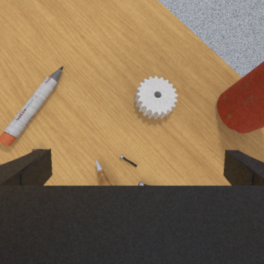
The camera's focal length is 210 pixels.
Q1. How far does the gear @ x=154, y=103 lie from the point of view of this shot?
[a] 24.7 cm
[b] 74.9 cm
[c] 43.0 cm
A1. a

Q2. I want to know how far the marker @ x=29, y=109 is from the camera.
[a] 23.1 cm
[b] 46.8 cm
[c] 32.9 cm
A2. a

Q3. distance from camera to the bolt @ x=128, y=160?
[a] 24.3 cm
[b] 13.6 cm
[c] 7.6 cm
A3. a

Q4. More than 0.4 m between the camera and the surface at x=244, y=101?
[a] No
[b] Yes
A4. a

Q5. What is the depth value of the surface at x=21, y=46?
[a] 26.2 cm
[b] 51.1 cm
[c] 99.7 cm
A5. a

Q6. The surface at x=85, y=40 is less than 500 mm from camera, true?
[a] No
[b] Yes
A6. b

